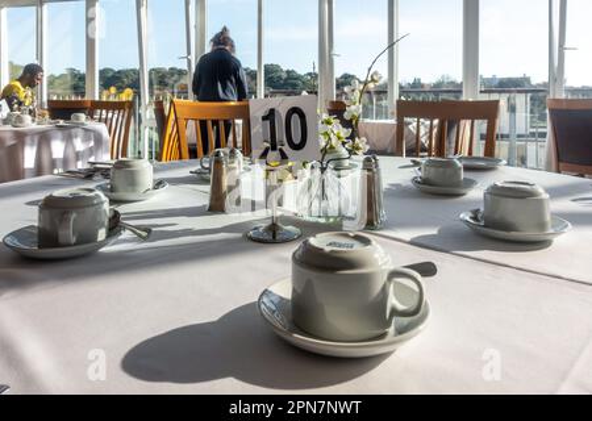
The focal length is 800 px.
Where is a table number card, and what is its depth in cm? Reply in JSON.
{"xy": [284, 129], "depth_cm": 113.6}
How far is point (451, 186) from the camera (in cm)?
132.5
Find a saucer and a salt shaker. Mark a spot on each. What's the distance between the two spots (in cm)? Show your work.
Saucer: at (311, 344), depth ≈ 71.4 cm
Salt shaker: at (372, 194), depth ≈ 109.5 cm
Difference in the image plane ≈ 16.8 cm
Depth difference = 109.5 - 71.4 = 38.1 cm
Total distance = sqrt(difference in the image plane^2 + depth difference^2) = sqrt(16.8^2 + 38.1^2) = 41.6 cm
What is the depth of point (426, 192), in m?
1.343
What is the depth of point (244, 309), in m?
0.809
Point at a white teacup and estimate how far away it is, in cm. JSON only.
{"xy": [347, 288], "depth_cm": 72.0}
